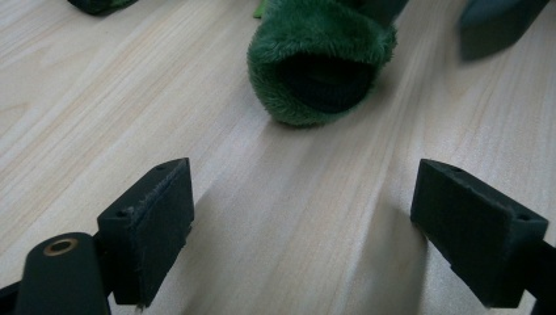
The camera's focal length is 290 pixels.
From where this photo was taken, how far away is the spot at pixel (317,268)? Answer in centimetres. 9.7 cm.
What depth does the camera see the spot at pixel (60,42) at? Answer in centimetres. 14.7 cm.
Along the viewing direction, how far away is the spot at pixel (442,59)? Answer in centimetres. 14.1 cm.
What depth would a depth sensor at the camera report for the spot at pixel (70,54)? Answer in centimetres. 14.3 cm.
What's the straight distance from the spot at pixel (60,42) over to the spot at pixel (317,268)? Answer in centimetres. 16.7 cm.
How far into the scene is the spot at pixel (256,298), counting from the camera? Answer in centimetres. 9.2 cm.
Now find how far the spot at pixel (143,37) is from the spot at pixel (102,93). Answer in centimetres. 3.9 cm.
